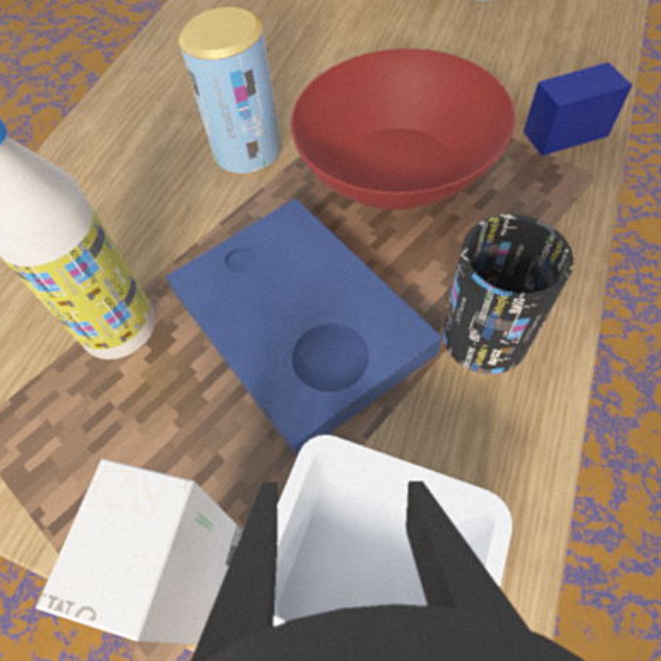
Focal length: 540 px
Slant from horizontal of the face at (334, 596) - 0 degrees
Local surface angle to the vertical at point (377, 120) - 44 degrees
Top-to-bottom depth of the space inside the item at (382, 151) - 2.1 in
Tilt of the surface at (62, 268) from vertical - 0 degrees
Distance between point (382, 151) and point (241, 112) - 5.3 in
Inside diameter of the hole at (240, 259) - 0.9 in
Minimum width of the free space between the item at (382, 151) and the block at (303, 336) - 1.0 in
